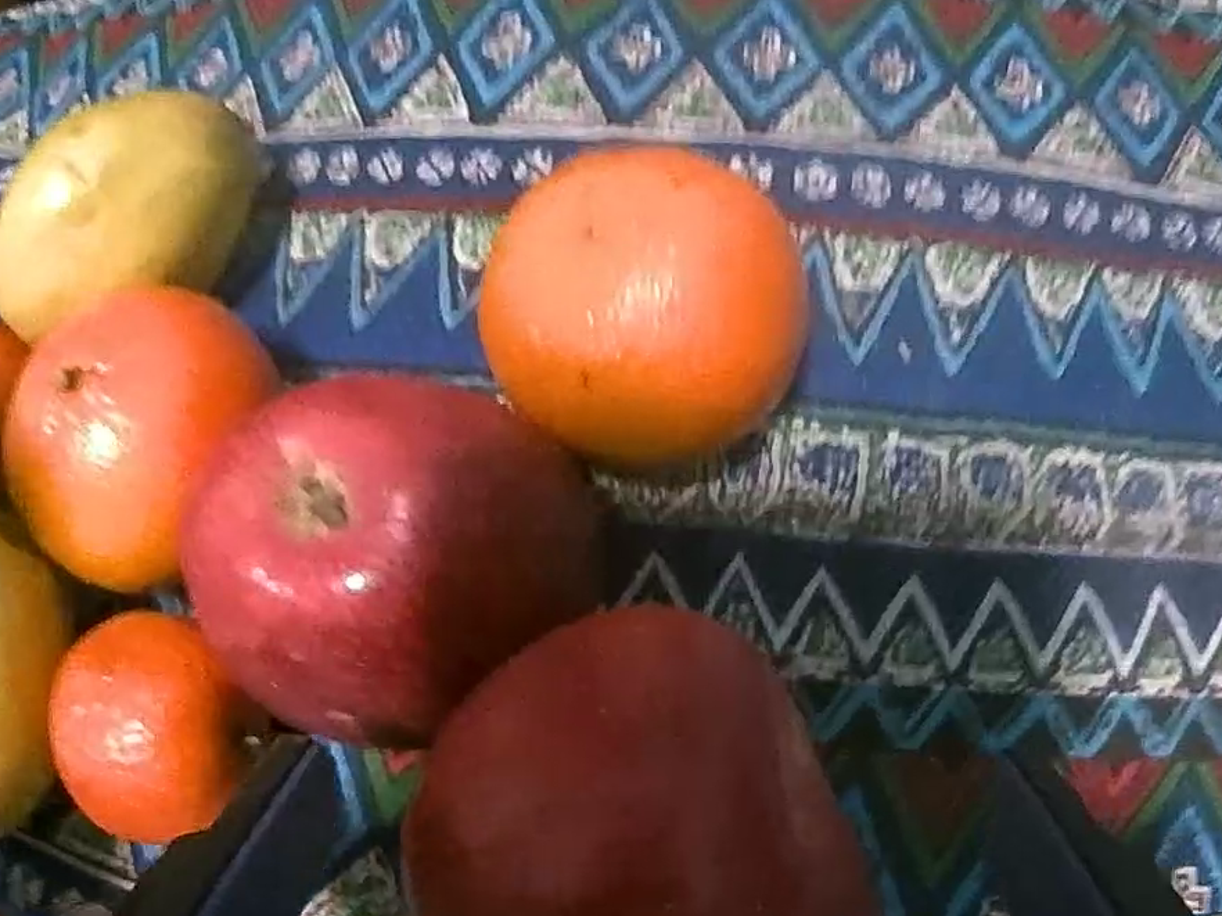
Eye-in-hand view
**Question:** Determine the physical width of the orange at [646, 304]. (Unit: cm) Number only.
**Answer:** 6.2

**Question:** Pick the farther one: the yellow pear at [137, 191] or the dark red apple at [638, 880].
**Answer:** yellow pear

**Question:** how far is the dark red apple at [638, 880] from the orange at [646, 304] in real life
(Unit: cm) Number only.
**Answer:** 9.3

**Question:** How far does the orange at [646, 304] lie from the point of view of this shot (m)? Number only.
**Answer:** 0.142

